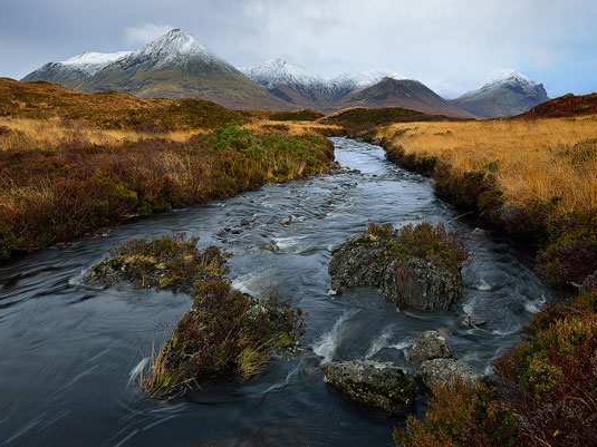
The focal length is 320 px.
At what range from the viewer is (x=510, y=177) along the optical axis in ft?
33.2

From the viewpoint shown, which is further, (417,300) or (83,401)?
(417,300)

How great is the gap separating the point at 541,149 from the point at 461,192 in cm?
381

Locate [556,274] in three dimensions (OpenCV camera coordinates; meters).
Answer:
(5.05, 1.01, 6.31)

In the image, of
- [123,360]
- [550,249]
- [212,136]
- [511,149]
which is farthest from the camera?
[212,136]

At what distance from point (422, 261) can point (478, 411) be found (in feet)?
12.0

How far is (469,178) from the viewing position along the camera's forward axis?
12474 mm

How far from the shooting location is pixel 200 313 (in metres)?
4.63

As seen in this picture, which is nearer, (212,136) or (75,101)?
(212,136)

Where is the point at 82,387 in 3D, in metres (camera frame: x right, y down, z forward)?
(-2.89, 2.19, 4.16)

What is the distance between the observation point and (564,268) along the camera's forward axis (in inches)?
242

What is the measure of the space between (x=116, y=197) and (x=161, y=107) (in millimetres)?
27611

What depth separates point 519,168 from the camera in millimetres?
10477

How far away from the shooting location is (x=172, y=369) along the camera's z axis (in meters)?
4.07

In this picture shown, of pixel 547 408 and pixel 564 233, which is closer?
pixel 547 408

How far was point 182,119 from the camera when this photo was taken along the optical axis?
30.6 metres

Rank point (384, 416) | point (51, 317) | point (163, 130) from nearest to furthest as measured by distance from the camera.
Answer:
point (384, 416), point (51, 317), point (163, 130)

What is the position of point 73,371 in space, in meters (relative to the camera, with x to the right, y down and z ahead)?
(-3.20, 2.11, 4.42)

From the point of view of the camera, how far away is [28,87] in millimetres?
38083

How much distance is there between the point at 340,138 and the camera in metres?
55.9

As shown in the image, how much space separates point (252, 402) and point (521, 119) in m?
41.6

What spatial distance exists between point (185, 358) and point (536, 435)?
374cm

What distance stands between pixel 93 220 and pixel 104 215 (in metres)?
0.43
